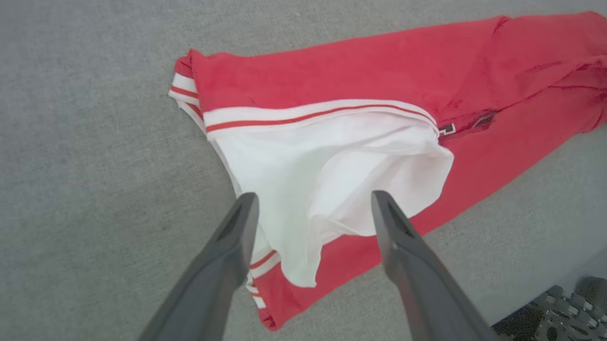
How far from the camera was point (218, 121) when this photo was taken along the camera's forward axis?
0.186 meters

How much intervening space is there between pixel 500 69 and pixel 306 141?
196mm

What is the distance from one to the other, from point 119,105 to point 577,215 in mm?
419

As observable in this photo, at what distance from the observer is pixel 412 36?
0.763 ft

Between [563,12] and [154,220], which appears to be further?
[563,12]

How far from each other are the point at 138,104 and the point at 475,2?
0.322 metres

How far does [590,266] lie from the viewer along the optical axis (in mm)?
264

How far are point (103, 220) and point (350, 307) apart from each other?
0.178 meters

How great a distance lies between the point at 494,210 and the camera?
248 mm

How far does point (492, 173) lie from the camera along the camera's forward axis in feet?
0.759

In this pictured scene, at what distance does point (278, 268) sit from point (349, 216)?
2.36 inches

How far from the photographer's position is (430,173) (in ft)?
0.584

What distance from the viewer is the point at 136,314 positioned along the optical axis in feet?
0.609

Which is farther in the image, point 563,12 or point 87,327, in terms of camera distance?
point 563,12

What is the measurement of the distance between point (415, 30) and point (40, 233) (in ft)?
1.019

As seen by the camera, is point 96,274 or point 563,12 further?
point 563,12

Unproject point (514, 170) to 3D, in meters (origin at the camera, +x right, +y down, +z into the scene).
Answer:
(0.184, 0.001, 0.237)

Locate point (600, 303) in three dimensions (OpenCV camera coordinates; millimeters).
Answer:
(272, 124, 241)

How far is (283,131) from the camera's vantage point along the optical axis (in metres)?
0.189

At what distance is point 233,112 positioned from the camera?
18.8cm

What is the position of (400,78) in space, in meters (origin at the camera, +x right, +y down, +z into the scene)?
(0.078, -0.074, 0.221)
